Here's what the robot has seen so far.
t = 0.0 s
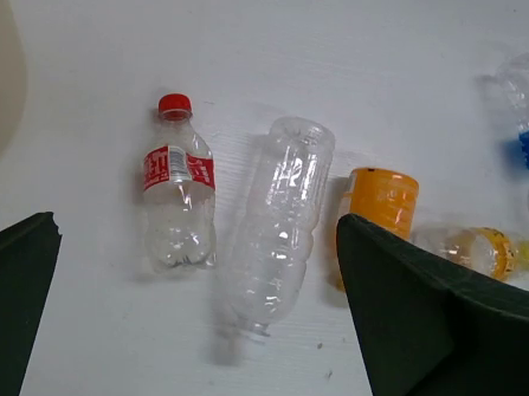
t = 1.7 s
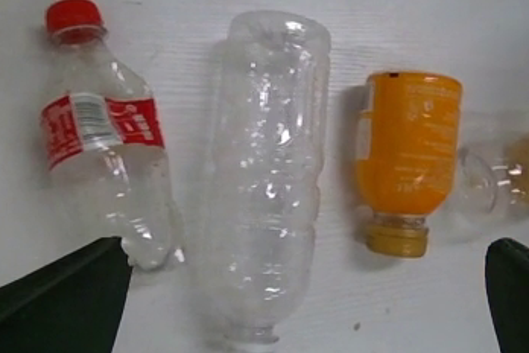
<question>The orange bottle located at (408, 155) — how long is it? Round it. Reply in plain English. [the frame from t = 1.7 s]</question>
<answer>It's 5 inches long.</answer>
